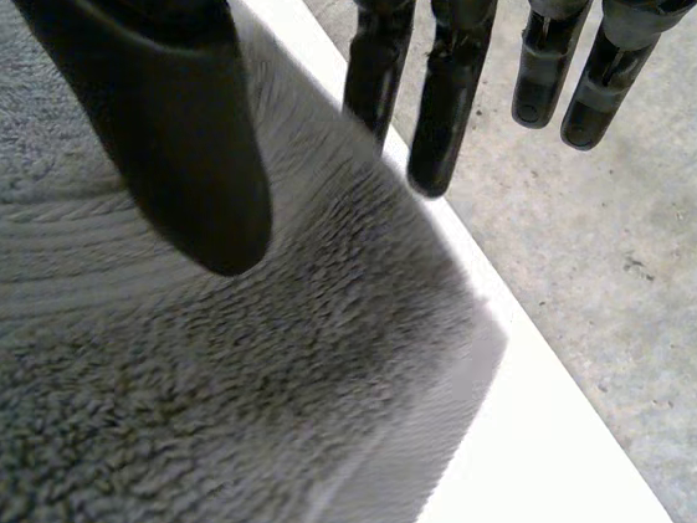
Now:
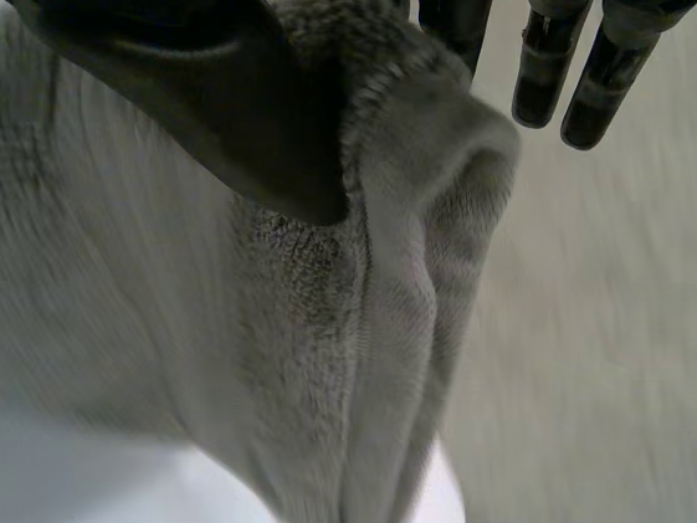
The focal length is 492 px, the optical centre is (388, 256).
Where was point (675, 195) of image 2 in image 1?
out of view
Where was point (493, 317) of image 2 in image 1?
[669, 275]
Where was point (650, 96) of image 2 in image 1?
out of view
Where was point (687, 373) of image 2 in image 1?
out of view
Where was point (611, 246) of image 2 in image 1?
out of view
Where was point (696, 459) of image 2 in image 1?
out of view
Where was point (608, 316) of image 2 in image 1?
out of view
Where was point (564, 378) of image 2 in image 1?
out of view
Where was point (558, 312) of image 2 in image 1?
out of view
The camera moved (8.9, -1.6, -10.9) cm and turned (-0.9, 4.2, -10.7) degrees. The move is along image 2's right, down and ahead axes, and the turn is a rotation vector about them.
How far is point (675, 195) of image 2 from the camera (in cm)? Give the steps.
In image 1: out of view, so can't triangulate
Depth by eye ~ 48.5 cm
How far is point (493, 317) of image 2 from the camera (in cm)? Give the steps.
In image 1: (669, 275)
Lens distortion: small
Without the rotation = (669, 275) rotated by (0.9, -4.2, 10.7) degrees = (616, 313)
Parallax in x = 616 - 493 = 123 px
Pixels from centre = 616 - 388 = 228 px
Depth = (focal length * move right - pixels from centre * move ahead) / parallax = (492 * 8.9 - 228 * (-10.9)) / 123 = (4378.8 - (-2485.2)) / 123 = 6864 / 123 = 55.8 cm
